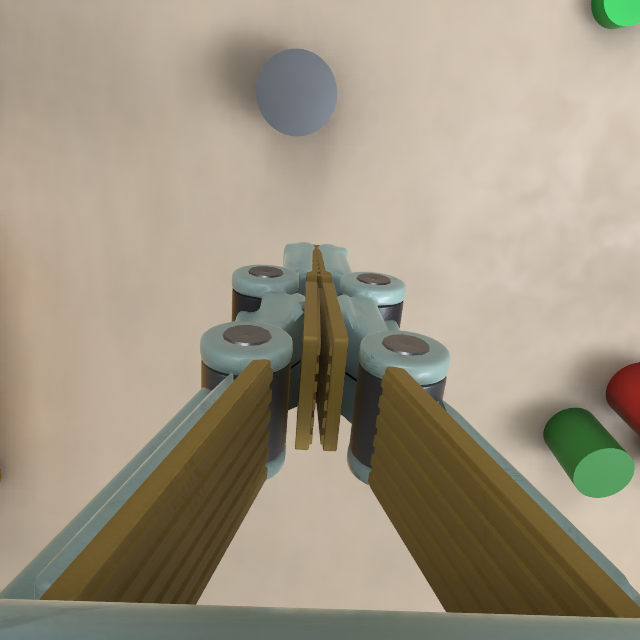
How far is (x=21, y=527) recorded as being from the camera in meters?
0.559

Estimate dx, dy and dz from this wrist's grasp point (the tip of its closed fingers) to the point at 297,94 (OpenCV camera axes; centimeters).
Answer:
(-1.2, -13.8, 14.9)

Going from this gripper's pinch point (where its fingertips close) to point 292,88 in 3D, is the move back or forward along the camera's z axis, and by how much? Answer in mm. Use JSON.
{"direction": "forward", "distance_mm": 148}

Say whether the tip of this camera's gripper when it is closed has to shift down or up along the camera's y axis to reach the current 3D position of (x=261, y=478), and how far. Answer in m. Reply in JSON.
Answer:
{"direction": "down", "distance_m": 0.042}

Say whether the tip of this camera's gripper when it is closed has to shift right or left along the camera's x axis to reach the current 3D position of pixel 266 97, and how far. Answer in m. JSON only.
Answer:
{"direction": "left", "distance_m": 0.032}

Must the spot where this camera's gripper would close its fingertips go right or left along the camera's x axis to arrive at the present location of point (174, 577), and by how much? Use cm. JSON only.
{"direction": "left", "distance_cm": 2.0}

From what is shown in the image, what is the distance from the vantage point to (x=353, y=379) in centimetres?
14.5

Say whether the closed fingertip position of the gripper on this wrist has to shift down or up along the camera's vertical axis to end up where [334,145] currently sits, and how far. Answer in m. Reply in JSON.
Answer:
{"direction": "up", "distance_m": 0.129}

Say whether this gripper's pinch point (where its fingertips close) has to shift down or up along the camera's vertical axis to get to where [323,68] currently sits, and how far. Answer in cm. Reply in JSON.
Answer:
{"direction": "up", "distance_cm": 15.2}

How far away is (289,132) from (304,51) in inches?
1.93

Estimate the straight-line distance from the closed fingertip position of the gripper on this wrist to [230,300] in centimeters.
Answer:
28.1

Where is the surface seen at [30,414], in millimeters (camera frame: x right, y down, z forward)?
(-271, 88, 509)

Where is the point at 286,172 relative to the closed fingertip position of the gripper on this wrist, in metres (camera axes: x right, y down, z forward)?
(-0.024, -0.110, 0.231)

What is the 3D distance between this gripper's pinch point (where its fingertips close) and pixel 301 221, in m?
0.257

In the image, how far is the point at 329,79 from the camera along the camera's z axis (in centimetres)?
34.6

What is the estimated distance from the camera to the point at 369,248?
455mm

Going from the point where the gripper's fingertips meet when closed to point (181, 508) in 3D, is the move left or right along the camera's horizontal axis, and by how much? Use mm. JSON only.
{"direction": "left", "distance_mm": 19}

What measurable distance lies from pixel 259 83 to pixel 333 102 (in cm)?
4.9

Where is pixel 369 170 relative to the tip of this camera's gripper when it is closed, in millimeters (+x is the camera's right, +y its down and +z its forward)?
(41, -111, 231)

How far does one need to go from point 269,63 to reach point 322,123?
0.049 metres
